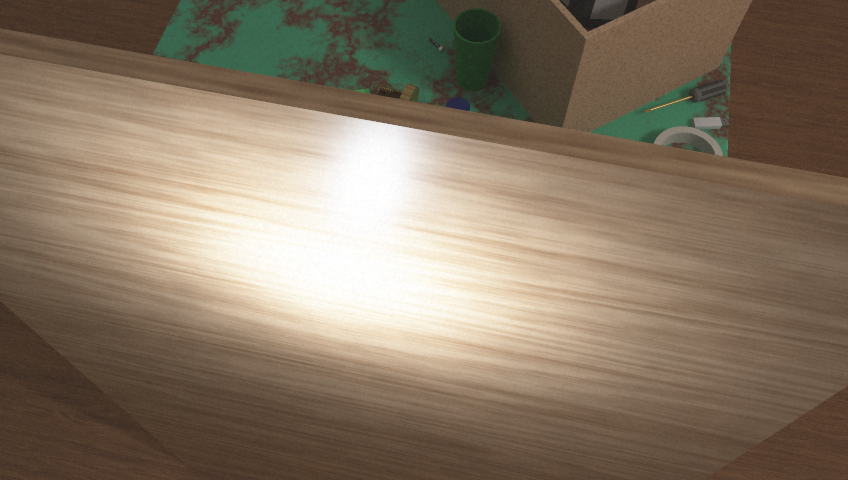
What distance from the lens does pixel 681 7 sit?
38.40 inches

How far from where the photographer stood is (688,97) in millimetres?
1139

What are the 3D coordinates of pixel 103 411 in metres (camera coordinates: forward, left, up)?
(1.766, 0.728, -0.389)

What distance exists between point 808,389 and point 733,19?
0.61 m

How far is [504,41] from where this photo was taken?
3.614 feet

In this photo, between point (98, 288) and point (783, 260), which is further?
point (98, 288)

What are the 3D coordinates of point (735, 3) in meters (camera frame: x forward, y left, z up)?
(1.045, -0.418, 0.318)

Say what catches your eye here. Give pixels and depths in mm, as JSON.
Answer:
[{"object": "USB stick", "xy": [709, 123], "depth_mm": 1120}, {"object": "screwdriver", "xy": [701, 93], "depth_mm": 1133}]

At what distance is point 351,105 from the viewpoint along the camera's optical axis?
473mm

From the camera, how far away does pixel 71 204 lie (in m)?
0.66

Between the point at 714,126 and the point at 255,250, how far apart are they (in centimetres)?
74.4

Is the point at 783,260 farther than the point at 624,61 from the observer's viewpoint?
No

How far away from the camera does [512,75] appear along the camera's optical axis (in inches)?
44.38

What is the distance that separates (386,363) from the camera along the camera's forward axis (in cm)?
84.4

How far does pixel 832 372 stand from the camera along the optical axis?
2.064 ft

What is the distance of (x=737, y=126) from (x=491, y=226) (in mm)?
1850

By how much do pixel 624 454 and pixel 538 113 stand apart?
0.48 m

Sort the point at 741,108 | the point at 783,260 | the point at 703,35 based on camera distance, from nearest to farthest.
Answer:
the point at 783,260, the point at 703,35, the point at 741,108
